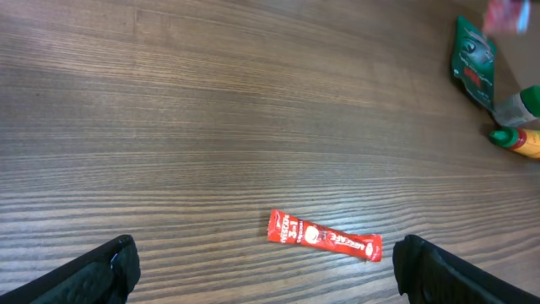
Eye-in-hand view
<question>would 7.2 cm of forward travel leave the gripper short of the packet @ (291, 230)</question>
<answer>yes</answer>
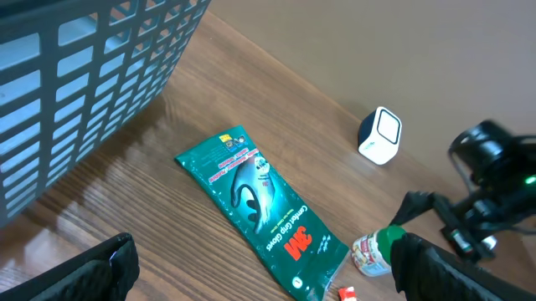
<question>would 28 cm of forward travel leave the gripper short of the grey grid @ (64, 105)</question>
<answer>no</answer>
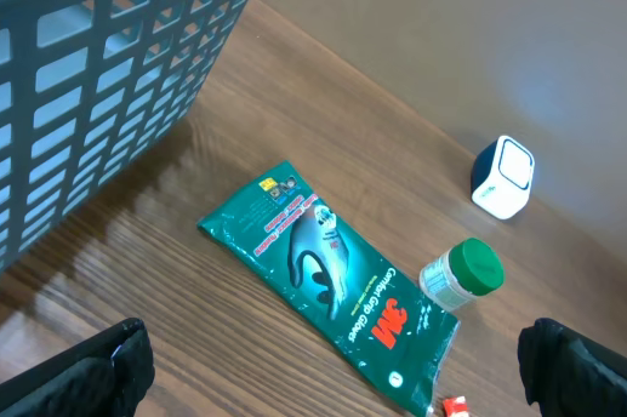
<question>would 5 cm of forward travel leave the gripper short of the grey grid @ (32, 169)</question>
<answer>yes</answer>
